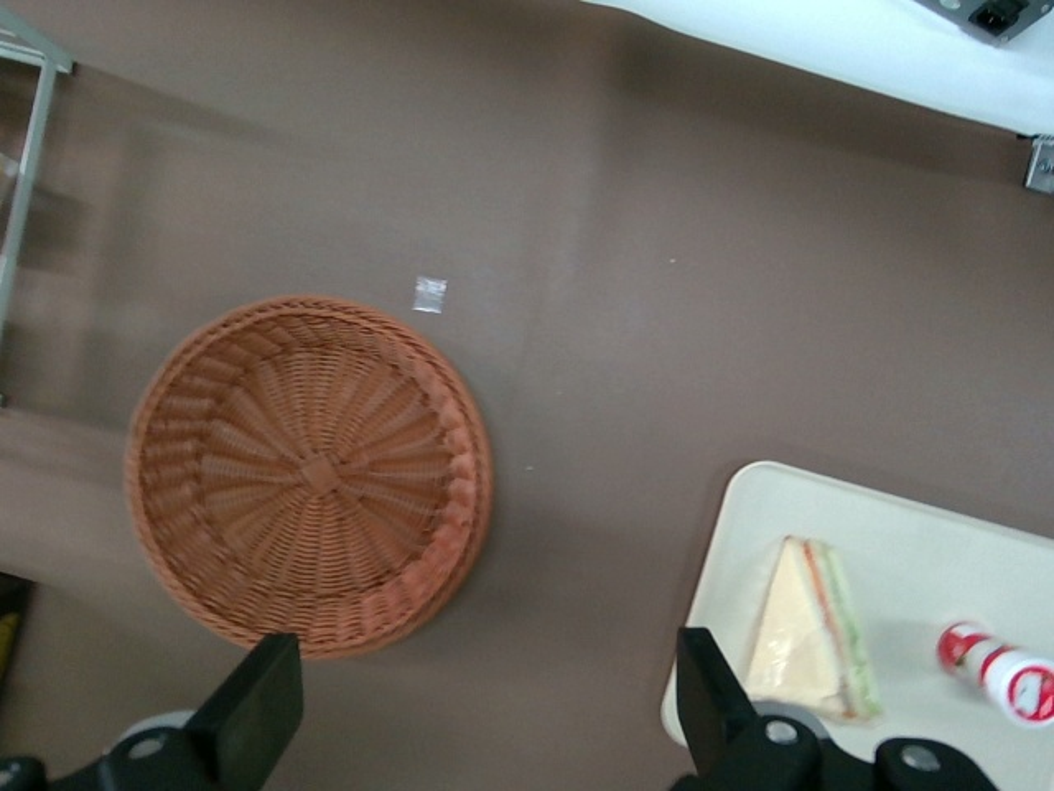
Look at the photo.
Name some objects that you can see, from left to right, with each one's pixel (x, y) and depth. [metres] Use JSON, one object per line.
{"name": "round wicker basket", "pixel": [315, 468], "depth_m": 0.555}
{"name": "wrapped sandwich", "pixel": [809, 653], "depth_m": 0.567}
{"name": "white tray", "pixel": [914, 569], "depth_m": 0.570}
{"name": "red and white bottle", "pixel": [1020, 681], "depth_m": 0.488}

